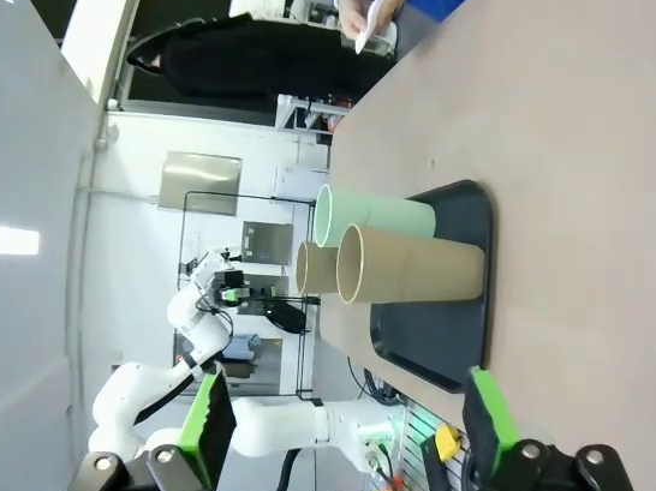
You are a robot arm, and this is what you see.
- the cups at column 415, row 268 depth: 1.4ft
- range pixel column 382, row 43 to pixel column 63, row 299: 11.5ft
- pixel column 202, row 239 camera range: 13.7ft
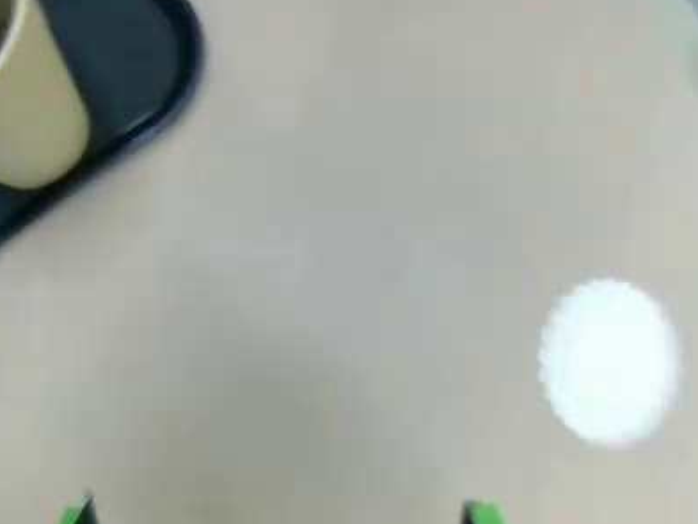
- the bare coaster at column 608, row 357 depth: 1.3ft
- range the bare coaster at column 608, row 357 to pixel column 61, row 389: 1.1ft
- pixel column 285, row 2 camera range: 1.2ft
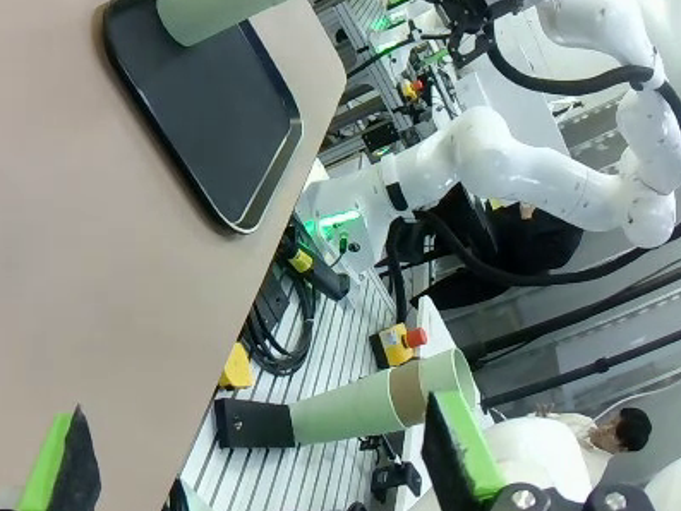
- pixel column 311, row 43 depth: 3.4ft
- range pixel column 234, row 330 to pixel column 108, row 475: 0.7ft
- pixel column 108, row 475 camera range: 1.2ft
